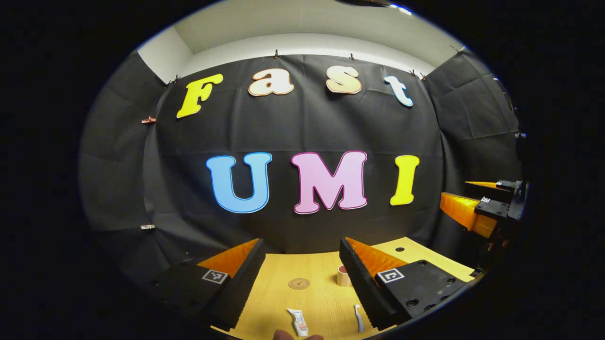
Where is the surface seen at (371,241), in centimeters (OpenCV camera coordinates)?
(41.3, 45.3, 74.3)

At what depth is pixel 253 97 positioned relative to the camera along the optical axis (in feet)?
2.185

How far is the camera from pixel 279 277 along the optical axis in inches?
20.50

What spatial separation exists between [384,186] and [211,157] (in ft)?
2.930

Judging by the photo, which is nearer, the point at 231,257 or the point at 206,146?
the point at 231,257

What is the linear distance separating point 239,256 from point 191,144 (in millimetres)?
820

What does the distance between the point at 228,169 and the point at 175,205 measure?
43.7 centimetres

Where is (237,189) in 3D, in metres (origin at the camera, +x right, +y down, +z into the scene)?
(-0.304, 0.083, 0.666)

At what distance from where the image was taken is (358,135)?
2.221 ft

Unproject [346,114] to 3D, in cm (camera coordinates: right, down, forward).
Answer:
(22.4, -33.9, 67.9)

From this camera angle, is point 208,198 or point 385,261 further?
point 208,198

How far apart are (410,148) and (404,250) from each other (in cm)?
66.5

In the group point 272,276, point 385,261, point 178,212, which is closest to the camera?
point 385,261

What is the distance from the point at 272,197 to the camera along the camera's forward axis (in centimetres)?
67.8

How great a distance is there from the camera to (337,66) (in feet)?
2.183

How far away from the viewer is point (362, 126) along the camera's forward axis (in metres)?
0.675

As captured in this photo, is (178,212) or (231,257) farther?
(178,212)

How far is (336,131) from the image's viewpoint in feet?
2.230

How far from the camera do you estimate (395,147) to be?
0.673m

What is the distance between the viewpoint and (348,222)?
0.705m

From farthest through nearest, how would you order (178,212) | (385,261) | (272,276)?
1. (178,212)
2. (272,276)
3. (385,261)

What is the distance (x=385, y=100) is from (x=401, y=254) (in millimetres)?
974

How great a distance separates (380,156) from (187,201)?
1045 mm
